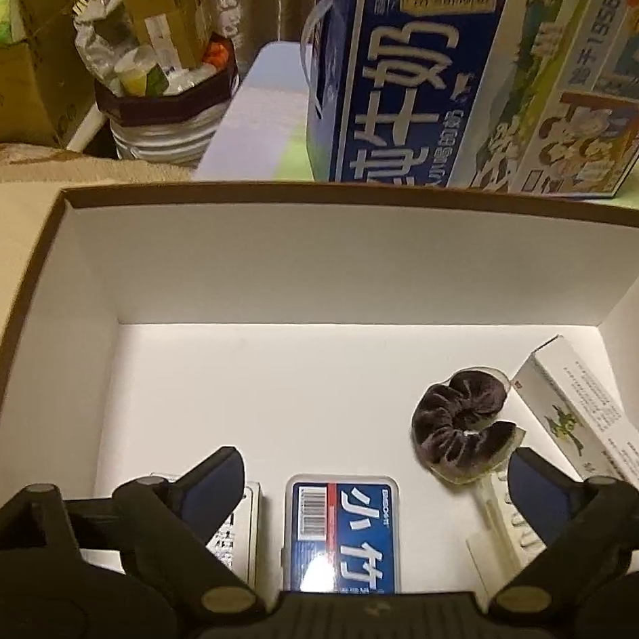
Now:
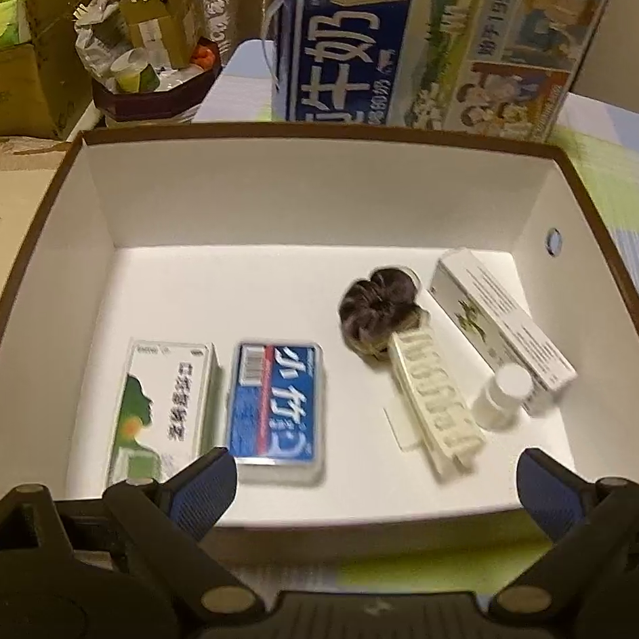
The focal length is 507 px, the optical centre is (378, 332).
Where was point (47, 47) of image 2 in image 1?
[44, 46]
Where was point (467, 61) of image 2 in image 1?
[556, 90]
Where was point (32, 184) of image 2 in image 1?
[29, 200]
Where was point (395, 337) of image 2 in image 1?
[491, 474]
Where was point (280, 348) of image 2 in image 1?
[346, 489]
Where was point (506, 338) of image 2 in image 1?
[610, 457]
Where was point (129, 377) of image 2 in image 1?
hidden
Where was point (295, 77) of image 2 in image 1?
[347, 105]
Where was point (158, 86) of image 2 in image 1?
[167, 88]
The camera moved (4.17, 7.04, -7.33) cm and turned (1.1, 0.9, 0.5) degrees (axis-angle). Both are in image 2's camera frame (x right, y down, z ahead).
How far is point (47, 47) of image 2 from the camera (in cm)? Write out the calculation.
In image 1: (44, 46)
Lens distortion: too large to triangulate
Estimated depth ~ 76.0 cm
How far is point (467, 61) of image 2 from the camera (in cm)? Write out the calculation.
In image 1: (556, 90)
Lens distortion: too large to triangulate
Estimated depth ~ 39.2 cm
